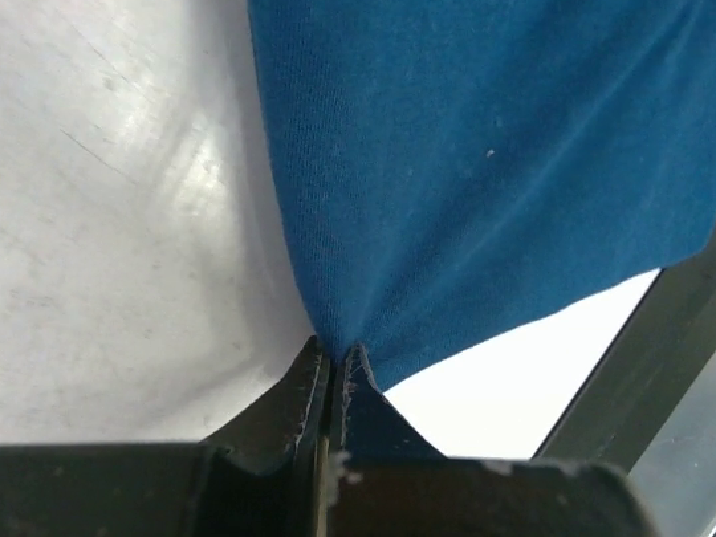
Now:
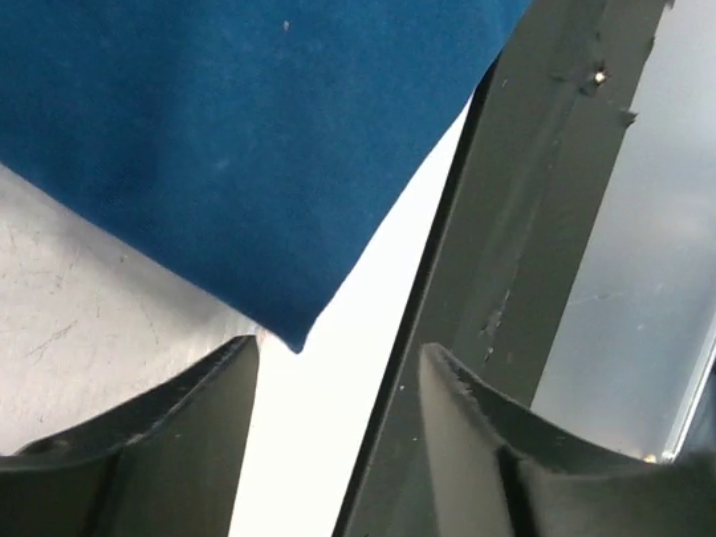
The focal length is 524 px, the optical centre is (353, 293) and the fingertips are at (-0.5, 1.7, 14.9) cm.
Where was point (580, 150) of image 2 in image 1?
[703, 328]
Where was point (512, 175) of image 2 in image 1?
[649, 346]
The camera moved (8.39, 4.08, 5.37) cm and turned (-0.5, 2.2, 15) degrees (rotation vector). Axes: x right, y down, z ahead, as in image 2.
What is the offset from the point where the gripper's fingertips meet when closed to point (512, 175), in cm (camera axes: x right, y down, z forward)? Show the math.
Same point in image 1: (649, 346)
Lens distortion: small
Corrected for the turn = (649, 346) rotated by (0.5, -2.2, -15) degrees = (626, 266)
Parallax in x = 626 - 512 = 114 px
Pixels from centre = 626 - 353 = 273 px
Depth = (focal length * move right - pixels from centre * move ahead) / parallax = (524 * 8.39 - 273 * 5.37) / 114 = (4396.36 - 1466.01) / 114 = 2930.35 / 114 = 25.7 cm
Right of the camera = (x - centre x) * depth / focal length = (512 - 353) * 25.7 / 524 = 7.8 cm
Down from the camera = (y - centre y) * depth / focal length = (175 - 293) * 25.7 / 524 = -5.8 cm
From the fingertips = (right, down, depth) - fingertips = (7.8, -5.8, 25.7) - (-0.5, 1.7, 14.9) = (8.3, -7.5, 10.8) cm
Would closing now pinch that exact spot? no
